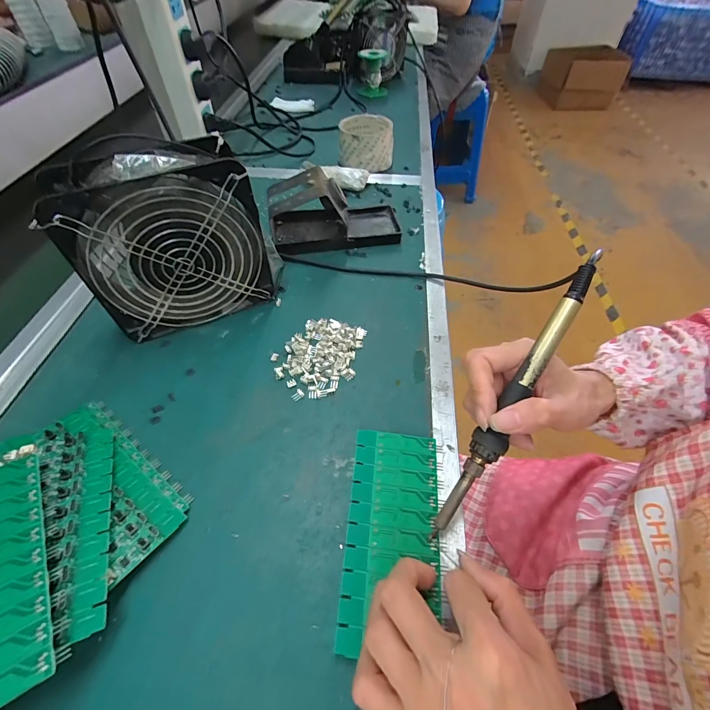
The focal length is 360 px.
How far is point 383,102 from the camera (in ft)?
2.54

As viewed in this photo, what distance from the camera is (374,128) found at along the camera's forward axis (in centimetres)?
58.6

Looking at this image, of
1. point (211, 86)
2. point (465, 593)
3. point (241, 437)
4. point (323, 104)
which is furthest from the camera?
point (323, 104)

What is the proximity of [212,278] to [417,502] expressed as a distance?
26.4 centimetres

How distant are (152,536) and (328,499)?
0.391 feet

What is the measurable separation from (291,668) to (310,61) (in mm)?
1074

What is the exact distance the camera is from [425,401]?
31.3cm

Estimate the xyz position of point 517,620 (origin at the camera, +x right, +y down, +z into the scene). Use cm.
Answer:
(8.5, 13.9, 18.7)

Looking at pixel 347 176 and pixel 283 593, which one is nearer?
pixel 283 593

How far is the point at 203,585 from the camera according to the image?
0.23 meters

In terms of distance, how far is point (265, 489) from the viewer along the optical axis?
26.8cm

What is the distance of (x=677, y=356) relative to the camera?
0.987ft

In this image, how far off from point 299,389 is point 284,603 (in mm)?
158

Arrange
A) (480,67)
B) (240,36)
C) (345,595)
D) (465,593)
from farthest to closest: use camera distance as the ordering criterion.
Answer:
(480,67) → (240,36) → (345,595) → (465,593)

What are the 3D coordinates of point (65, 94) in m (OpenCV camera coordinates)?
(-0.519, -0.466, 0.638)

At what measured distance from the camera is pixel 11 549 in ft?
0.67

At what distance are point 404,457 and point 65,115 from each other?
861 mm

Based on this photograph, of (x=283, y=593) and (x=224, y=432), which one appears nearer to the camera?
(x=283, y=593)

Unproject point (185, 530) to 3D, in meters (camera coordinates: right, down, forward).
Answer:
(-0.119, 0.122, 0.248)

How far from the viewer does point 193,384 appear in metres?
0.33

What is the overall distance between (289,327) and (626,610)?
353 millimetres

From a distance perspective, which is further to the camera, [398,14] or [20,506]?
[398,14]

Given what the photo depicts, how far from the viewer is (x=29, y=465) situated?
241 millimetres
